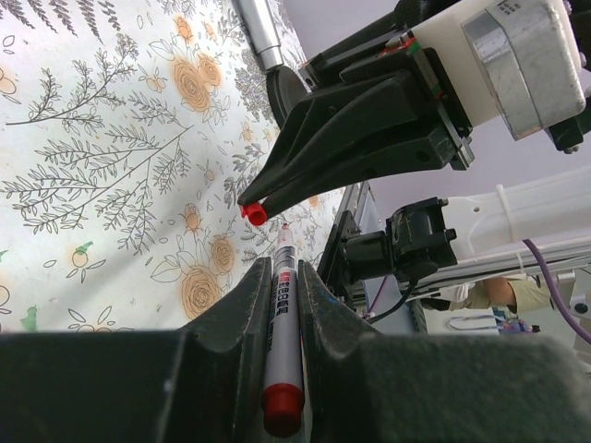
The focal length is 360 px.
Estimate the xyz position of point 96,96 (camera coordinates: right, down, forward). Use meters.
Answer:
(-0.112, -0.075, 0.210)

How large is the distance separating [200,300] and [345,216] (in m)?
0.354

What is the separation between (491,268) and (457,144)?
0.663 m

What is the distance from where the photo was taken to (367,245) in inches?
18.86

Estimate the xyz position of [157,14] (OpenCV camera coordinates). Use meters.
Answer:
(-0.102, -0.165, 0.281)

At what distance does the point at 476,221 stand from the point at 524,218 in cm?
4.6

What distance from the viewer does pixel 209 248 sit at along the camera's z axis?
0.869 ft

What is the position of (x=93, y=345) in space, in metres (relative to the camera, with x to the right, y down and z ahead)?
(-0.018, 0.011, 0.033)

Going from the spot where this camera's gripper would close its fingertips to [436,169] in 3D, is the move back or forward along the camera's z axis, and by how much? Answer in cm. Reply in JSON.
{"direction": "forward", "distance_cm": 3.5}

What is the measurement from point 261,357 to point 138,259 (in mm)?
145

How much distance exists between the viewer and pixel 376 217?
0.768 meters

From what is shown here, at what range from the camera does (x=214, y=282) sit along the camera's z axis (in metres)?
0.261

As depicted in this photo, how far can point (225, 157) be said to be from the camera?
315 mm

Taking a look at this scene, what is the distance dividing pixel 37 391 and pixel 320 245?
0.430m

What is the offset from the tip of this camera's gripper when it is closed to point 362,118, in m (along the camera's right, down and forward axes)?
(0.039, -0.072, 0.033)

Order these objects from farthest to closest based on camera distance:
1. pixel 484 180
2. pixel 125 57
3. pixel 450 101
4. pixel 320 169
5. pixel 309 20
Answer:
pixel 484 180
pixel 309 20
pixel 125 57
pixel 320 169
pixel 450 101

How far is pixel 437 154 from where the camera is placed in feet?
0.581

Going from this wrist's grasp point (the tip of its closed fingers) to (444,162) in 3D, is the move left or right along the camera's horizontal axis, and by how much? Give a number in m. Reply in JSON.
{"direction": "right", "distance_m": 0.079}

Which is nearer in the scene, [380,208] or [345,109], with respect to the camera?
[345,109]

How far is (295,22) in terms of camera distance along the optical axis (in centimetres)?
63.2

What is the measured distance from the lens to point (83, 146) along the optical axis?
19.4 centimetres

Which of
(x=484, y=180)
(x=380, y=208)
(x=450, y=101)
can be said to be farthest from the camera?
(x=380, y=208)

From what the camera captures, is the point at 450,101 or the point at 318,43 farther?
the point at 318,43

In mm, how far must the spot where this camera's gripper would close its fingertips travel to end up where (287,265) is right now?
2

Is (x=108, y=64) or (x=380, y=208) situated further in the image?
(x=380, y=208)

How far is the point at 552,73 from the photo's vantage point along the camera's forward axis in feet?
0.384

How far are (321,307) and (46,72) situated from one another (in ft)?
0.629
